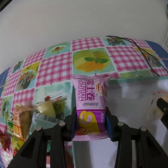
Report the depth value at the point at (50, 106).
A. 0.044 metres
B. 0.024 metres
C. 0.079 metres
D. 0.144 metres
D. 0.144 metres
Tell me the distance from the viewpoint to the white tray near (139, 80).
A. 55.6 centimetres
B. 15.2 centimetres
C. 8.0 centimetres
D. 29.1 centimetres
B. 15.2 centimetres
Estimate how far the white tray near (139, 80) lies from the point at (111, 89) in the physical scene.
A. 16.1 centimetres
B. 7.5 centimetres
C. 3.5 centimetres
B. 7.5 centimetres
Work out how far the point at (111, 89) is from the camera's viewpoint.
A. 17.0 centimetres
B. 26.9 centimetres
A. 17.0 centimetres
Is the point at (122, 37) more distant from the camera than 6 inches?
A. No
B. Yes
B. Yes
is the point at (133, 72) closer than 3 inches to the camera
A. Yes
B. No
B. No
